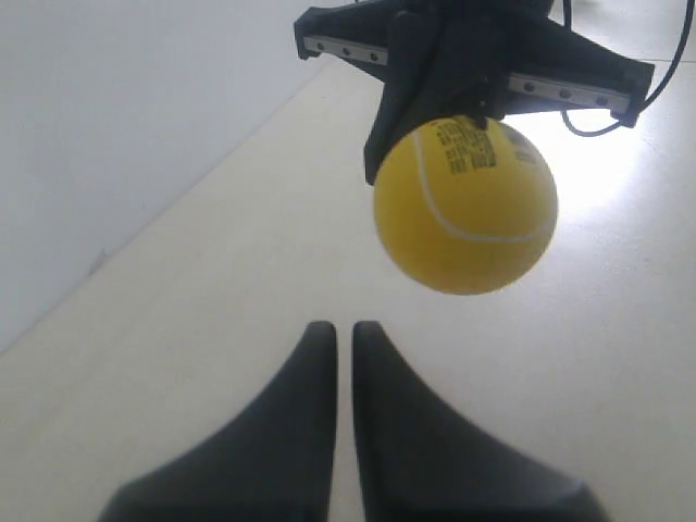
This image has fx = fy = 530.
Distance to the spot at <46, 173> exceeds distance to the spot at <136, 455> by how much?
~3 inches.
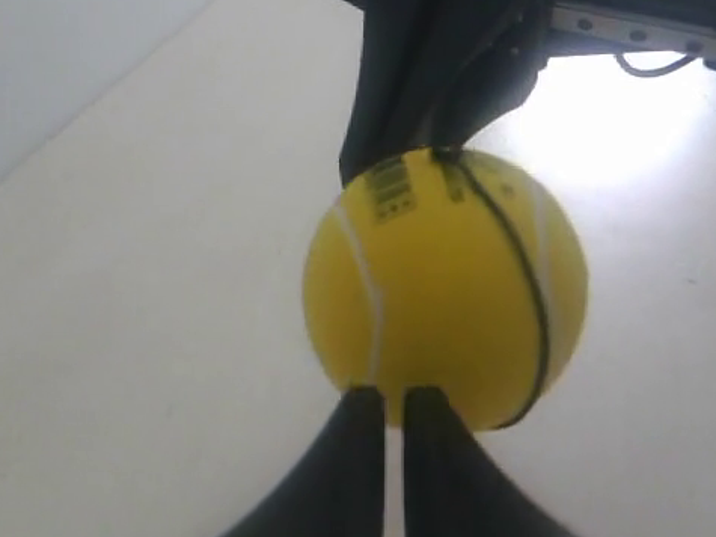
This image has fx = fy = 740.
Distance to the spot at <92, 337> exceeds distance to the ball at <442, 291> by how much?
~8 inches.
